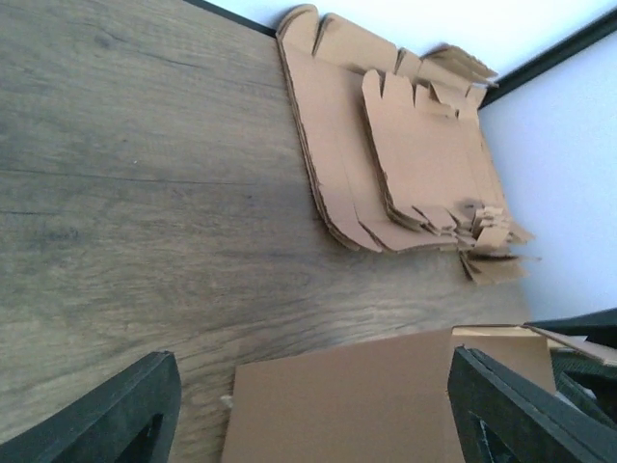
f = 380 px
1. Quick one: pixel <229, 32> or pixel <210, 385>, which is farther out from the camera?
pixel <229, 32>
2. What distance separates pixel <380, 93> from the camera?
57.4 cm
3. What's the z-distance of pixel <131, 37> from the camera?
36.2 cm
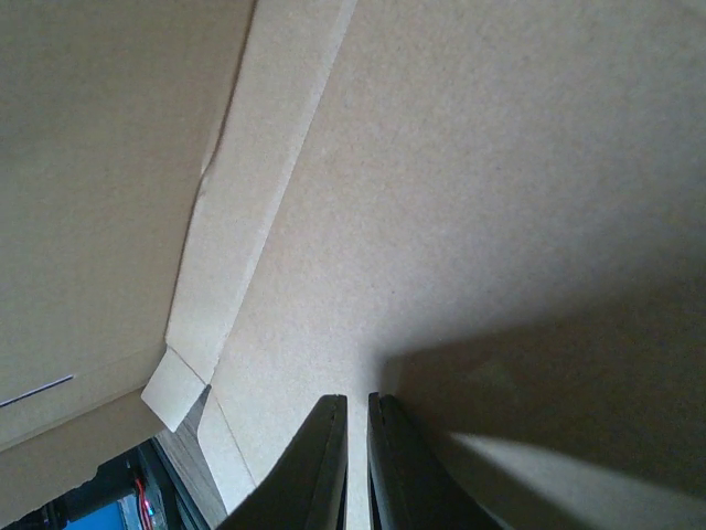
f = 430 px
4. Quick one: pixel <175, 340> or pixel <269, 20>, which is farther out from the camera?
pixel <175, 340>
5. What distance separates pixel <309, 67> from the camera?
8.8 cm
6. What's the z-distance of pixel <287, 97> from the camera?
9.6 cm
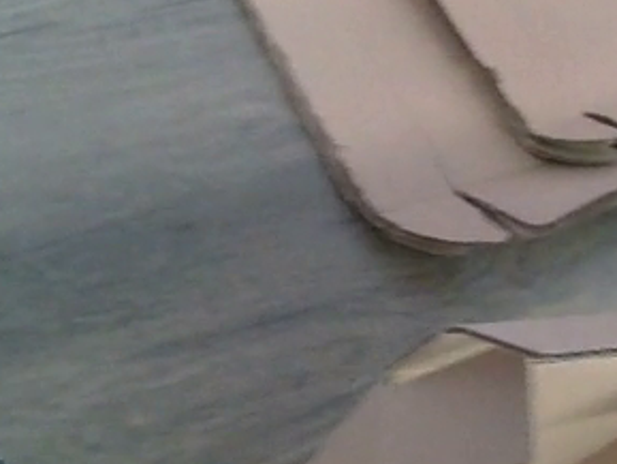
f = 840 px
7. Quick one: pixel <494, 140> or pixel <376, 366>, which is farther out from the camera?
pixel <494, 140>
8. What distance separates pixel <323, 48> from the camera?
51.4 cm
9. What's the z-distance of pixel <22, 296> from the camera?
40.3 cm
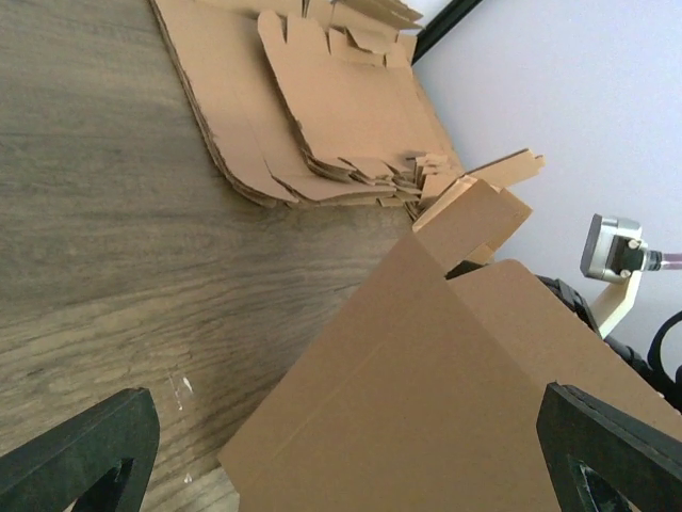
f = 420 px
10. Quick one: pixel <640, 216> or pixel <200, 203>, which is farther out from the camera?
pixel <640, 216>
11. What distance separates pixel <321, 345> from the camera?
20.7 cm
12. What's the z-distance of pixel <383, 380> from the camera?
19.0 cm
